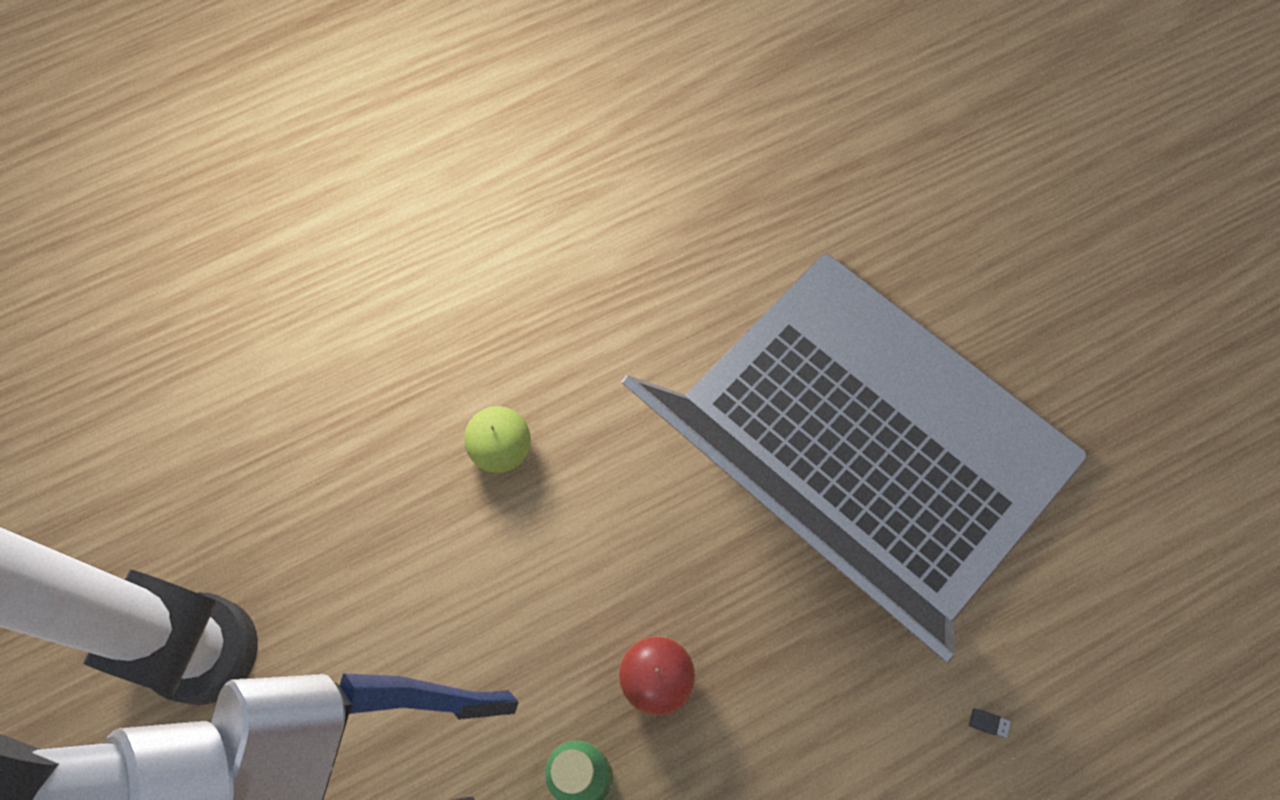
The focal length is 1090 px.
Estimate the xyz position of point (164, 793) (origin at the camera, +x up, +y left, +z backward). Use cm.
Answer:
(-17.4, 21.0, -48.1)

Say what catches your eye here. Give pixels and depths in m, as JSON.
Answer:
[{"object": "laptop", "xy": [875, 446], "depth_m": 1.003}, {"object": "plug", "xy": [989, 723], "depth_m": 0.919}]

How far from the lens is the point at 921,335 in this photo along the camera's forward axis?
3.419 ft

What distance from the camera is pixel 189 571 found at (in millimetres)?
988

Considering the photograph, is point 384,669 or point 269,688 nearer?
point 269,688

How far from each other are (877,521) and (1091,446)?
0.219 m

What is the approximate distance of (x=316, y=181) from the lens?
113.1 centimetres

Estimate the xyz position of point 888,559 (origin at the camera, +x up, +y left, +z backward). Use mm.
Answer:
(-142, -221, -966)

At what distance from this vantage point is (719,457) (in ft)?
2.680

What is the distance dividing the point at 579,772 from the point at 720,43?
778 millimetres

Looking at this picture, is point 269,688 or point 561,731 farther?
point 561,731

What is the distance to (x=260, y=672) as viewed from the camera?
3.131 ft

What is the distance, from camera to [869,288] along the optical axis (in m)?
1.061

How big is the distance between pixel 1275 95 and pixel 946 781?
79.5 cm

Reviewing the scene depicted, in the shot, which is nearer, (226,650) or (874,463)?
(226,650)

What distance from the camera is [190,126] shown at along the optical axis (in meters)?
1.159

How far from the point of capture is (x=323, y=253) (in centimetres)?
110.1

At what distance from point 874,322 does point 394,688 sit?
0.642 m
